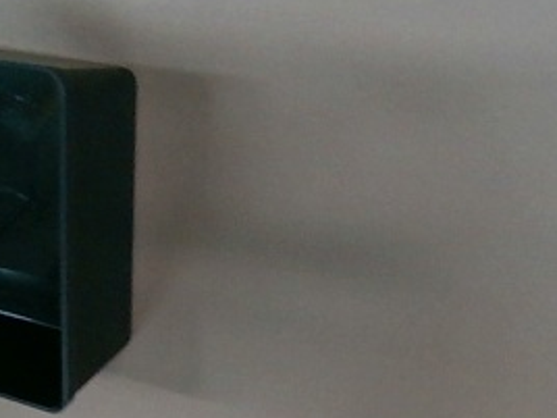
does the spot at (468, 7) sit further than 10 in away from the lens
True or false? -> True
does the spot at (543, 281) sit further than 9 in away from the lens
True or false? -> True
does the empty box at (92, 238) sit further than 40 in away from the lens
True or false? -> False
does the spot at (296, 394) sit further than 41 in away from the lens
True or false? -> False
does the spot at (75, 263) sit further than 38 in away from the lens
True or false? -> False
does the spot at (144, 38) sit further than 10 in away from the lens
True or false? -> True
